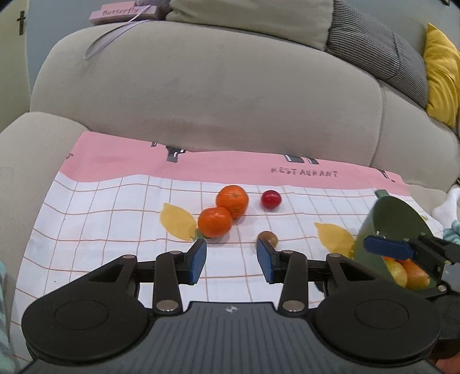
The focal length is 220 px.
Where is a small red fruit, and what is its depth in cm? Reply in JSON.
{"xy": [270, 198], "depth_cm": 32.8}
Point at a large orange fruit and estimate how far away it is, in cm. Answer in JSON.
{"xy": [232, 198], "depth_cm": 28.7}
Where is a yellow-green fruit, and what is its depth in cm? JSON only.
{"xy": [396, 270], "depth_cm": 21.1}
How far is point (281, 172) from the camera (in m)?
0.420
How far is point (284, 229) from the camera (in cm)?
30.7
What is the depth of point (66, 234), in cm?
24.8
